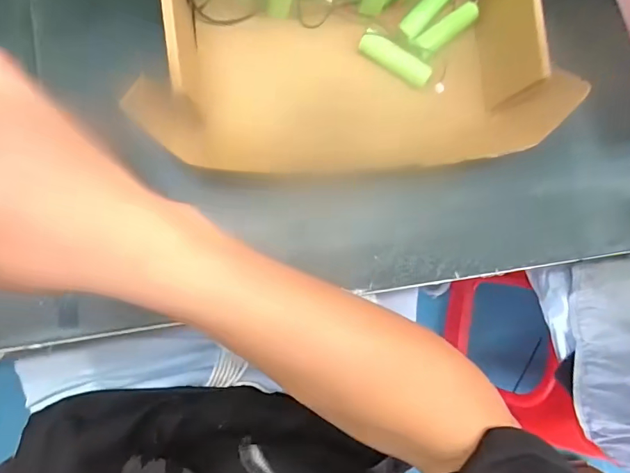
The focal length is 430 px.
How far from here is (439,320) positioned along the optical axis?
3.386ft

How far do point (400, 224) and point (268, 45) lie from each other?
145 mm

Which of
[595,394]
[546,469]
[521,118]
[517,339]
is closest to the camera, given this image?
[546,469]

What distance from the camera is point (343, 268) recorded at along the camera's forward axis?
0.884 ft

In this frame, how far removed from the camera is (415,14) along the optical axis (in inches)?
10.94

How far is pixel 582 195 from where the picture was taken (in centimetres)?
30.7

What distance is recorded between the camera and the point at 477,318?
3.813ft

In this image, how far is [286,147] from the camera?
0.268 metres

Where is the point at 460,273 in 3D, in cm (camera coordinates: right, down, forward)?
(9.5, 2.4, 27.8)

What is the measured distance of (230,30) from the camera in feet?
0.896

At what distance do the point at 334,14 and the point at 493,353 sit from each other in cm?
107.8

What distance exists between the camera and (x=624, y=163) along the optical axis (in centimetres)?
30.6

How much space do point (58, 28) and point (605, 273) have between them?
0.558 m

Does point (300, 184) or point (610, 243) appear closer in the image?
point (300, 184)

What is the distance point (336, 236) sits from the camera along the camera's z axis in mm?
271

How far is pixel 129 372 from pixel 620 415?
524mm

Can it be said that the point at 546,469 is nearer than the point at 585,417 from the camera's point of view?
Yes

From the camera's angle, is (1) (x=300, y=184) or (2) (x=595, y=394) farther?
(2) (x=595, y=394)

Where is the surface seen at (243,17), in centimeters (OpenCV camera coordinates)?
(-4.6, -14.1, 27.5)

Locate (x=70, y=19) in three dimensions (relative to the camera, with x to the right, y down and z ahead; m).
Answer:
(-0.152, -0.135, 0.265)

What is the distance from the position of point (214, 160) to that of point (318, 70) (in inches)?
3.82

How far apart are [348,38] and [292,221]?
127 mm

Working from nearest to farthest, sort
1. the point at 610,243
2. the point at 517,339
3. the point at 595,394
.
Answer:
the point at 610,243
the point at 595,394
the point at 517,339
